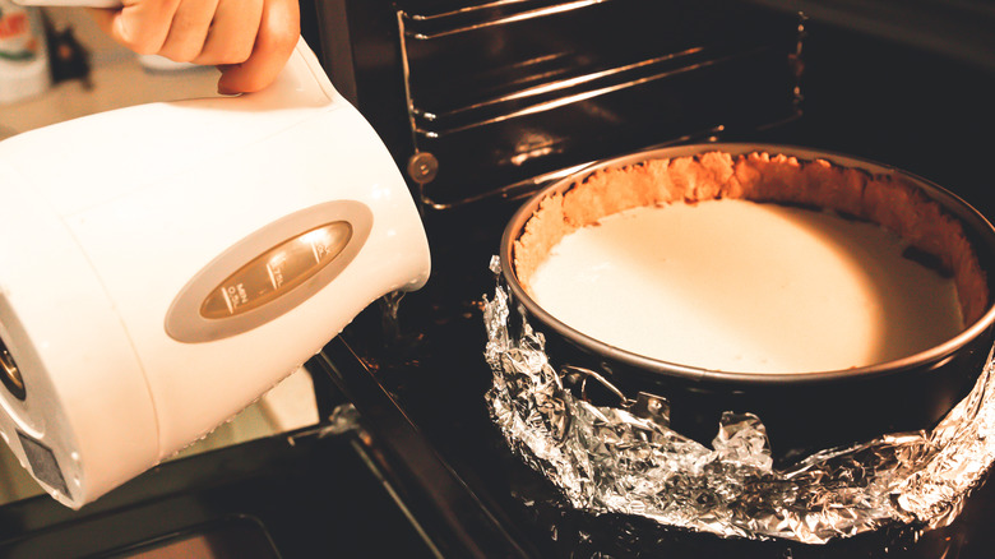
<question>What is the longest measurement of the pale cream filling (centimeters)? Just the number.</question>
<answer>20.0</answer>
